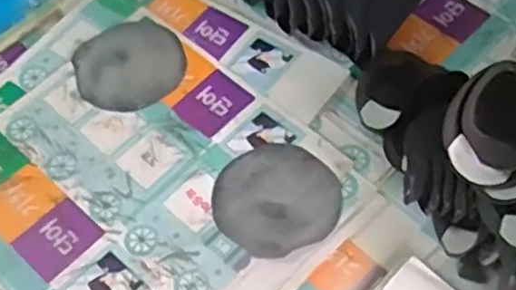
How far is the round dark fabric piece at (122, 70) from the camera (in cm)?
94.1
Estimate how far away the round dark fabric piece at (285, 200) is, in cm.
82.9
